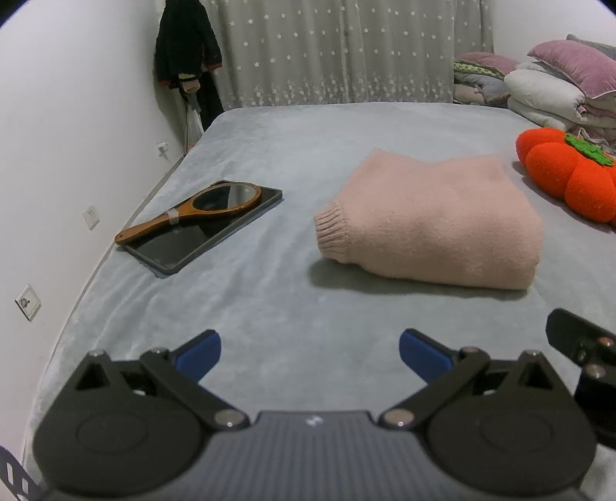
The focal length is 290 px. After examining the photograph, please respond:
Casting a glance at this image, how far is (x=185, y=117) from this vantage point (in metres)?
1.83

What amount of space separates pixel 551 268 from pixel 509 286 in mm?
117

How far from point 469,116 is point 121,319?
123.7 cm

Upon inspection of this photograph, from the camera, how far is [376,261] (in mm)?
259

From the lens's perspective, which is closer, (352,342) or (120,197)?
(352,342)

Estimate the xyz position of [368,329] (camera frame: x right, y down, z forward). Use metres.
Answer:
(0.048, 0.055, 0.240)

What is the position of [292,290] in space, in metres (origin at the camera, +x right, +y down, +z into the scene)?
(-0.021, 0.025, 0.286)

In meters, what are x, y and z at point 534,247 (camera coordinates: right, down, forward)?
(0.223, -0.018, 0.225)

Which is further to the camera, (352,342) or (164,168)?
(164,168)

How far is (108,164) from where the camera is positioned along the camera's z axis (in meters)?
1.12

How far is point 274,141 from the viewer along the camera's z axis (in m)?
0.75

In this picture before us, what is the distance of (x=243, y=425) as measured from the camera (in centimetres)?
6.0

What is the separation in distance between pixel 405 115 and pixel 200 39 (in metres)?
1.49

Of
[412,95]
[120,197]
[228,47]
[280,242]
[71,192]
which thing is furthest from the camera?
[412,95]

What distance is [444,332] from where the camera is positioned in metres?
0.23

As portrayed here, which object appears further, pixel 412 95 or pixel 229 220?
pixel 412 95

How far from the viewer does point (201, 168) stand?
2.125 ft

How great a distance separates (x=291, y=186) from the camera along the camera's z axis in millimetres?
506

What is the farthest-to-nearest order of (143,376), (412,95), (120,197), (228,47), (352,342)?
1. (412,95)
2. (228,47)
3. (120,197)
4. (352,342)
5. (143,376)

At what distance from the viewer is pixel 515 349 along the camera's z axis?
0.664ft

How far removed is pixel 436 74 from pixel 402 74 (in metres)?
0.31

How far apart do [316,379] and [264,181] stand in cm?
42.6

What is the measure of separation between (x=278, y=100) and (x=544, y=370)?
2263 mm
